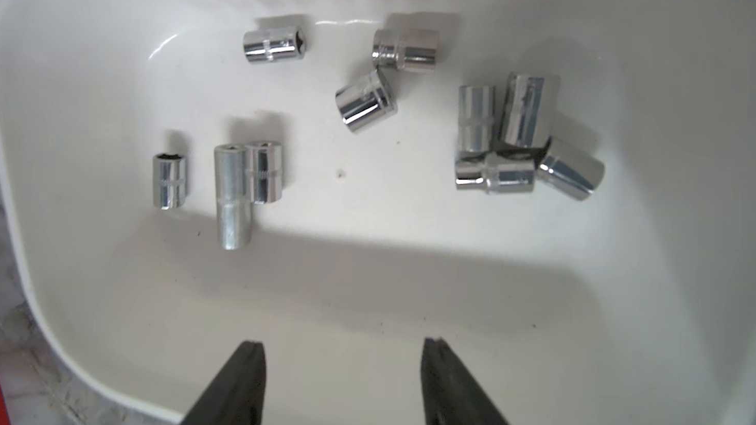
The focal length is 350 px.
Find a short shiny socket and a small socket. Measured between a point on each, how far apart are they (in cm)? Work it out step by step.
Short shiny socket: at (275, 43), depth ≈ 15.4 cm
Small socket: at (264, 168), depth ≈ 16.6 cm
Difference in the image plane ≈ 5.2 cm
Depth difference = 16.6 − 15.4 = 1.2 cm
Distance = √(difference in the image plane² + depth difference²) = √(5.2² + 1.2²) = 5.3 cm
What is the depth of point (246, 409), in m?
0.080
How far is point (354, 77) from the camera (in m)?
0.156
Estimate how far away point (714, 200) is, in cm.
9.9
